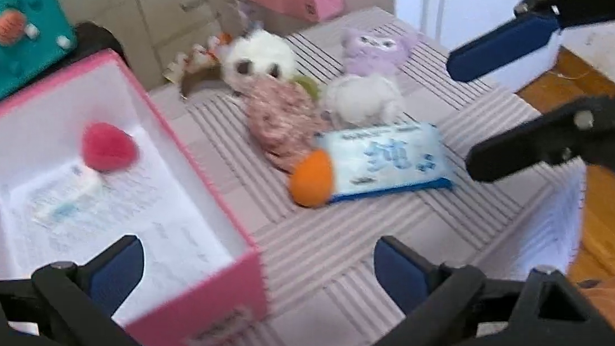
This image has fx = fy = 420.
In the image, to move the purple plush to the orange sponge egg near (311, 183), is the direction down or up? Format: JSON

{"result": "down"}

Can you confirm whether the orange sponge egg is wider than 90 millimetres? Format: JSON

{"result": false}

